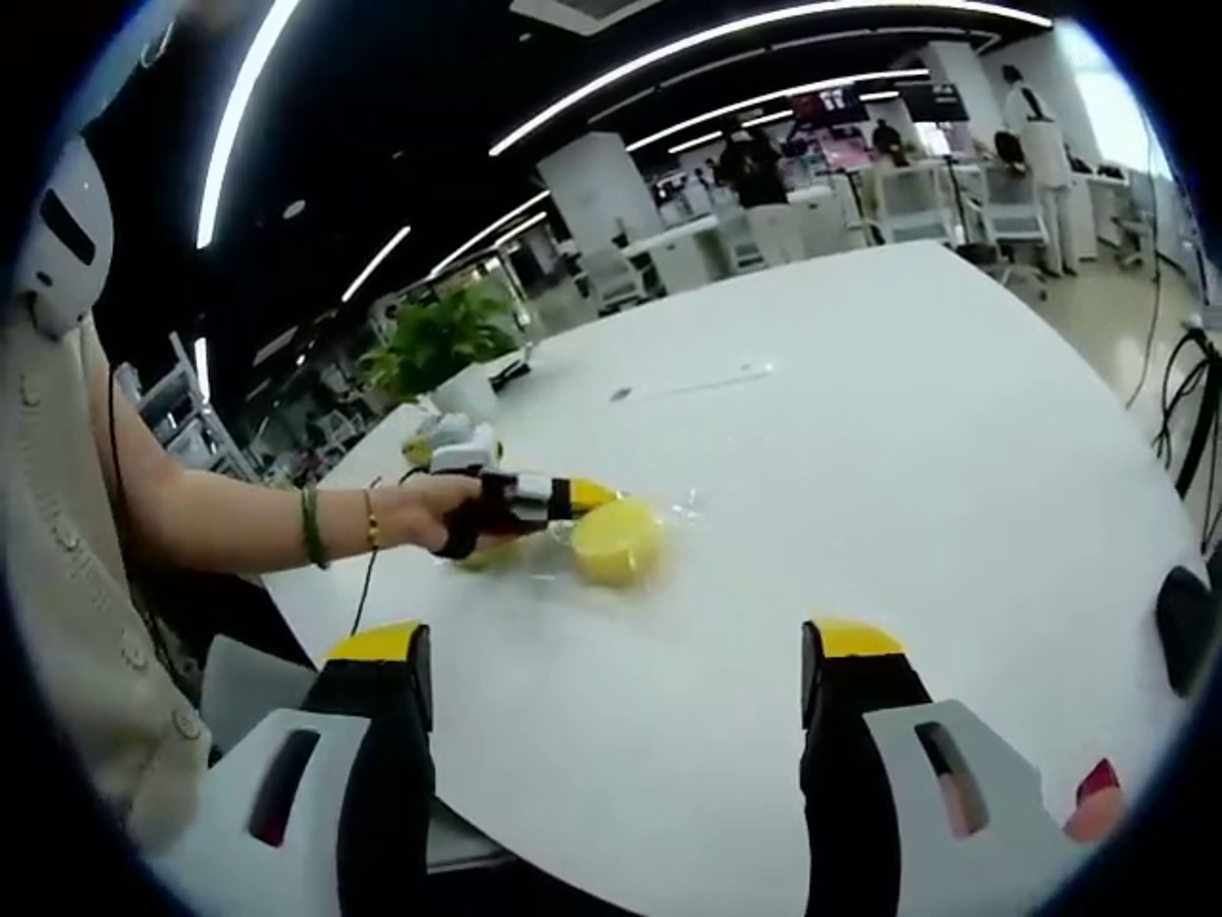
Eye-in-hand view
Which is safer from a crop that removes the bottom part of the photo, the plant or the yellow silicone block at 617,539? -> the plant
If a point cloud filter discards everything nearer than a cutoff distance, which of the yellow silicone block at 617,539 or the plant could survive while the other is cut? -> the plant
